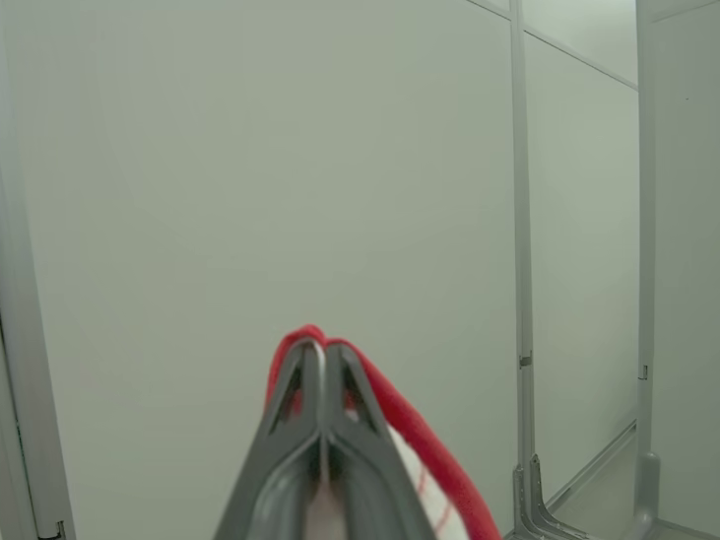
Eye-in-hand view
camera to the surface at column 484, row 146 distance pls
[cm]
103.8 cm
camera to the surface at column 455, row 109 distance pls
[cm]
96.8 cm
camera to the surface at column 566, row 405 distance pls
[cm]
130.9 cm
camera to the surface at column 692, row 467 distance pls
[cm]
103.6 cm
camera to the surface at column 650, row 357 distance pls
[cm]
106.1 cm
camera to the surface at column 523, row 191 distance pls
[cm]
113.2 cm
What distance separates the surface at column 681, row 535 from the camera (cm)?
111.3 cm
